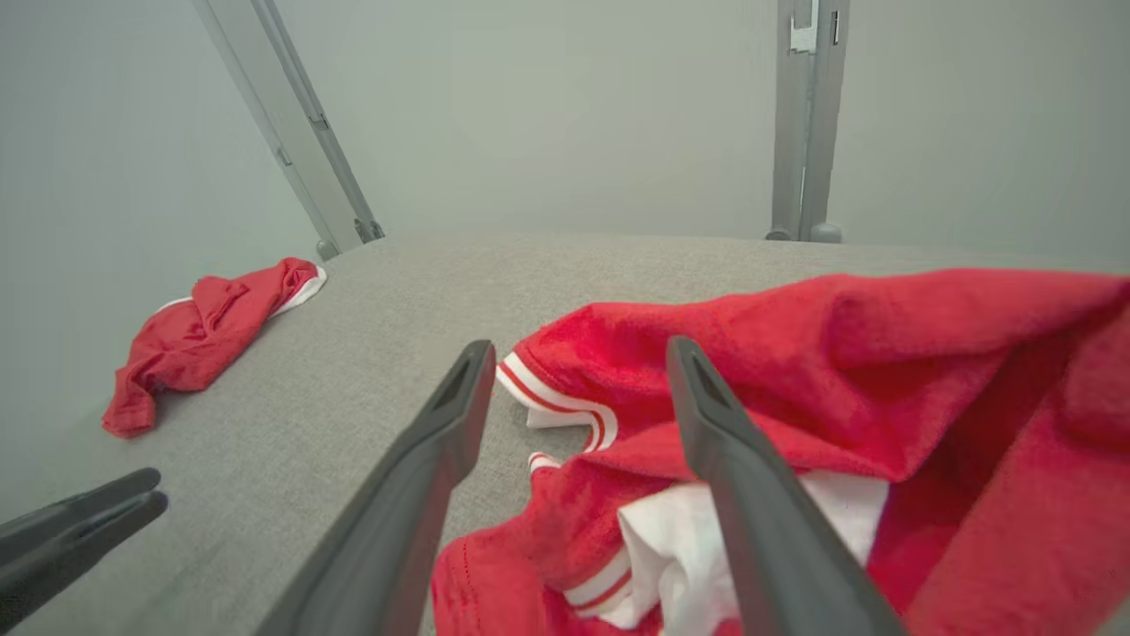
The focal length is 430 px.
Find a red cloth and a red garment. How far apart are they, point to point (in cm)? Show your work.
Red cloth: at (198, 334), depth: about 39.0 cm
Red garment: at (936, 382), depth: about 11.8 cm
Offset in the image plane: about 44.0 cm
Depth offset = 39.0 - 11.8 = 27.2 cm
Straight-line distance = sqrt(offset in the image plane^2 + depth offset^2) = sqrt(44.0^2 + 27.2^2) = 51.7 cm
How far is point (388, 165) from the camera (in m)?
0.979
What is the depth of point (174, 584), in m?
0.218
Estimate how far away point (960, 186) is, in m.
0.503
